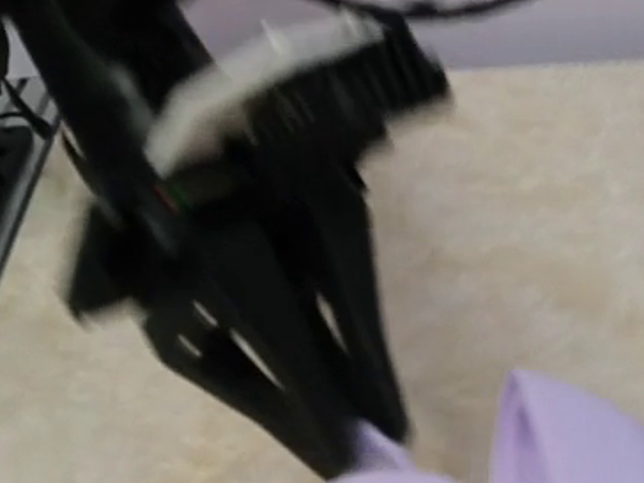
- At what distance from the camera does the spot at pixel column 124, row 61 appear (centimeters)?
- About 29.0 cm
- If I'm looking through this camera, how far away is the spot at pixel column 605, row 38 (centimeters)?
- About 81.1 cm
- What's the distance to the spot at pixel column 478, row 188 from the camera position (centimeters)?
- About 59.4 cm
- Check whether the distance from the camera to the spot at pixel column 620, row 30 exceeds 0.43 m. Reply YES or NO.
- YES
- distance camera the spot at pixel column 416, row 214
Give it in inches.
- About 22.4 in
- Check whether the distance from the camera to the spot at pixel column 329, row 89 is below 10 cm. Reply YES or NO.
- NO
